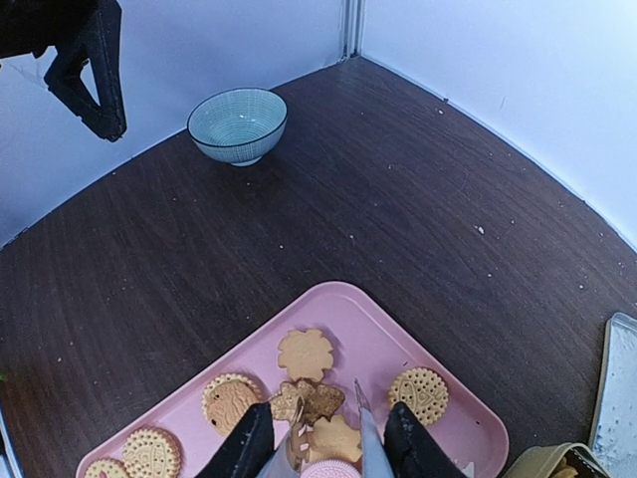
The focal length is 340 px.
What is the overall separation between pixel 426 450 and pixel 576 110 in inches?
18.49

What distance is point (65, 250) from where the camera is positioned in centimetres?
31.0

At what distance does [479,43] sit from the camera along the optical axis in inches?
15.78

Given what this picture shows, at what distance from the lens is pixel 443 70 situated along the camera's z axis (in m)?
0.480

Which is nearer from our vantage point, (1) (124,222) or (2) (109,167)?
(1) (124,222)

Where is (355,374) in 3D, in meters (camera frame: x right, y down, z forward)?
(0.026, 0.109, 0.250)

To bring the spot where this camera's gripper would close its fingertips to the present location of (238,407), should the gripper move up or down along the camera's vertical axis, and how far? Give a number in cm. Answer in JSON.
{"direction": "down", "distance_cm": 6.8}

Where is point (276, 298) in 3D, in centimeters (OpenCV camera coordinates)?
(-4.1, 5.4, 29.1)

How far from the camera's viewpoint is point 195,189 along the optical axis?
0.361 m

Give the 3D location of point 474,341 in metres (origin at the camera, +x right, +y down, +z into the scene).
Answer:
(0.134, 0.092, 0.269)

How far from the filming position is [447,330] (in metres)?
0.275

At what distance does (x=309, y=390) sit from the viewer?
231mm

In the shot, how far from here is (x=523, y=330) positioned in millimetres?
273

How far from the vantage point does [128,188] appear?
0.362m

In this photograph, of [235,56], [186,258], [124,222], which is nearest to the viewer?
[186,258]

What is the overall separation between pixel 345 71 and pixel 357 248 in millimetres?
348

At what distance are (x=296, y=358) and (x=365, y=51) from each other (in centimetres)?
56.7

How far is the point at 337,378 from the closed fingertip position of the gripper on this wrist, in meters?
0.166

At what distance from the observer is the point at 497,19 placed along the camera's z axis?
35.5 cm

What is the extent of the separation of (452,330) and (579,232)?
9.28 inches

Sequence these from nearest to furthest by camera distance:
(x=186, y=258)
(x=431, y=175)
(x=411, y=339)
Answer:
(x=411, y=339) → (x=186, y=258) → (x=431, y=175)

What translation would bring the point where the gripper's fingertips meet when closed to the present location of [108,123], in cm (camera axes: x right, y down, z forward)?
(-11.7, -11.5, 5.8)

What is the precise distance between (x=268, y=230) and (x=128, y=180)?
20.2 centimetres

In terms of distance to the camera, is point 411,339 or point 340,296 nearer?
point 411,339

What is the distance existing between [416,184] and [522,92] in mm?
231

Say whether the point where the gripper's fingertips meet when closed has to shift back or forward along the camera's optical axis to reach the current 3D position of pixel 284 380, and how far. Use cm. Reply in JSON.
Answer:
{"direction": "forward", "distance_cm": 15.3}

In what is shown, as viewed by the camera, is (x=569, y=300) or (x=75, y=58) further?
(x=569, y=300)
